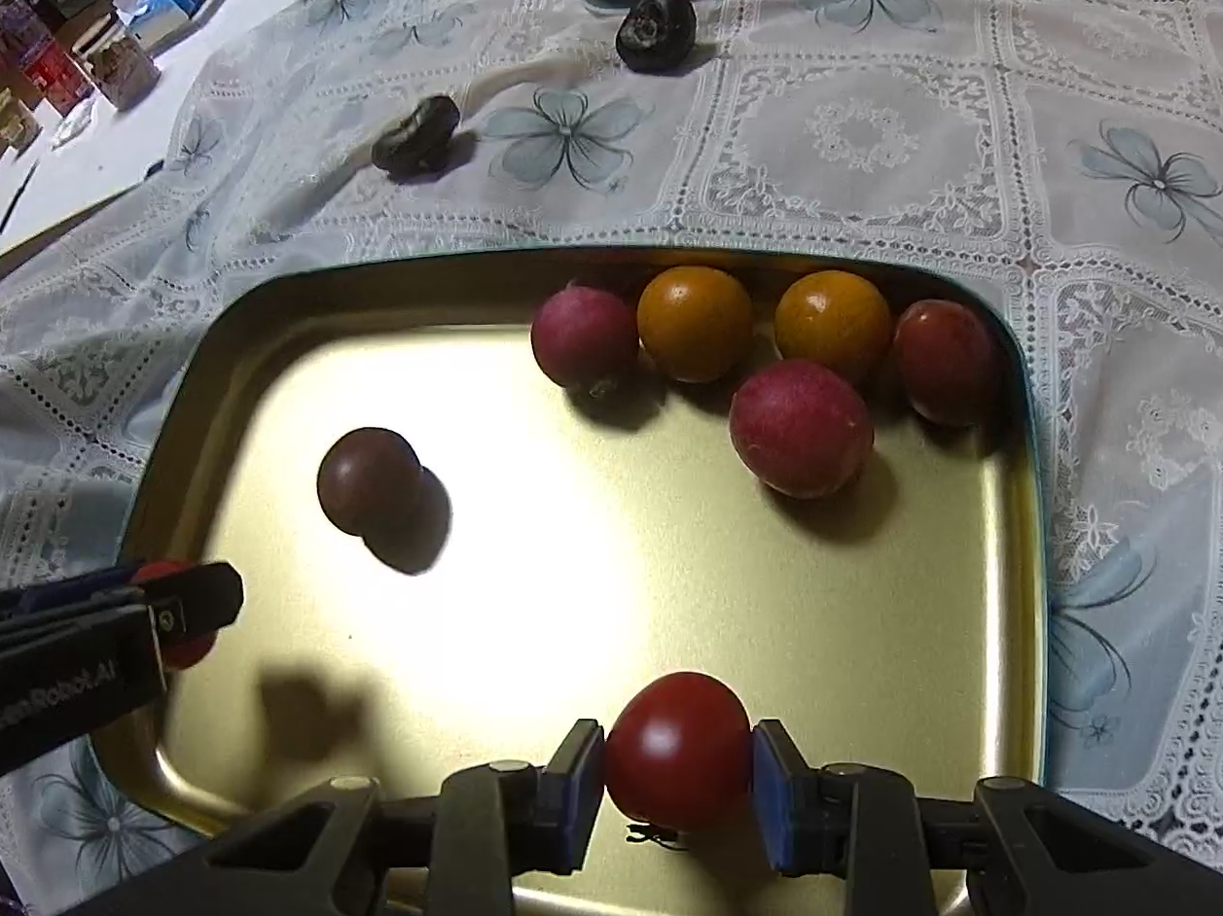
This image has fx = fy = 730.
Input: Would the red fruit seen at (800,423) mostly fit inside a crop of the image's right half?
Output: Yes.
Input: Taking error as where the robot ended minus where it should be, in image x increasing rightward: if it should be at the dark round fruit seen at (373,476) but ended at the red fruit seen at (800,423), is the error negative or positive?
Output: Positive.
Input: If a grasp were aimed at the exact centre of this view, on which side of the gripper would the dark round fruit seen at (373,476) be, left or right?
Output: Left.
